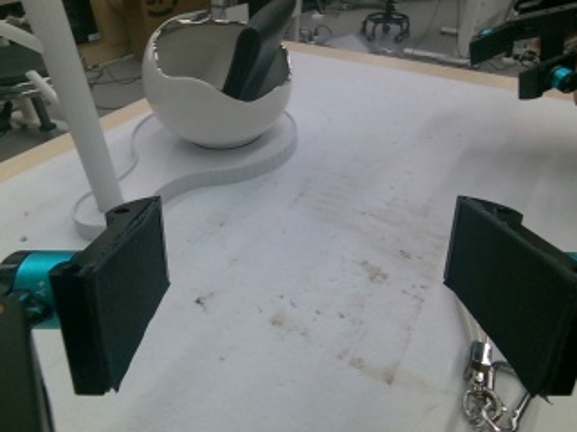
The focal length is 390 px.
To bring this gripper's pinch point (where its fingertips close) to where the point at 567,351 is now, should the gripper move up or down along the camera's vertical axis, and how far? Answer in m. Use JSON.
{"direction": "down", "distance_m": 0.017}

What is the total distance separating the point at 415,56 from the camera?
2662 millimetres

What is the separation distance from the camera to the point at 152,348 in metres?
0.219

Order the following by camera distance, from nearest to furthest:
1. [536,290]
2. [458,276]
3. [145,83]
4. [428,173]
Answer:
[536,290]
[458,276]
[145,83]
[428,173]

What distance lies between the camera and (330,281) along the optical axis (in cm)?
26.1

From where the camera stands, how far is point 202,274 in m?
0.263

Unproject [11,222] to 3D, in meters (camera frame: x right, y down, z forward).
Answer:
(-0.221, 0.005, 0.302)

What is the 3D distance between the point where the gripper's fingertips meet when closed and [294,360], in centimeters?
12.5

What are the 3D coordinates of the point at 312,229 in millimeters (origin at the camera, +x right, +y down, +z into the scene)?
(18, 10, 302)

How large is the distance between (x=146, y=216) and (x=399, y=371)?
0.173m

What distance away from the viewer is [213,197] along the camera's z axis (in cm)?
33.1

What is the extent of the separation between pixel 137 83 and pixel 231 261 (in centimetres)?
228.8

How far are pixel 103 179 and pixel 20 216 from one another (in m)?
0.091

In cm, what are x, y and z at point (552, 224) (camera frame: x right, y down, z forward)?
(20.6, 0.6, 31.2)

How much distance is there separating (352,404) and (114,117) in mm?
434

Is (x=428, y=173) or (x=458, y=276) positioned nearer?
(x=458, y=276)

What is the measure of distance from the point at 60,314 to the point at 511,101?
0.562 metres

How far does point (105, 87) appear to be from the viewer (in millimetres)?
2192

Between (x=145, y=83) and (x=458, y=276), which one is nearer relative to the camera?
(x=458, y=276)

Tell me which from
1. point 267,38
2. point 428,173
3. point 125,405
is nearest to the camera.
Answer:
point 125,405

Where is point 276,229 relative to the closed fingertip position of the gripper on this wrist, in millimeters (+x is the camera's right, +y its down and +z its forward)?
(-14, 3, 187)

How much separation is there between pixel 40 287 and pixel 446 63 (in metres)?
2.862

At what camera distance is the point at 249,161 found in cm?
35.4

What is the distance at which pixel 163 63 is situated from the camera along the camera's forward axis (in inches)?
13.75

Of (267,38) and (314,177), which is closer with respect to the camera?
(267,38)

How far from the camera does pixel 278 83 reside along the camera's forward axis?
0.351 metres

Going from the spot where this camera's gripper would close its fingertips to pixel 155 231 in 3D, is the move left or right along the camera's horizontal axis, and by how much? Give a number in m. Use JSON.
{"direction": "left", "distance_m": 0.038}
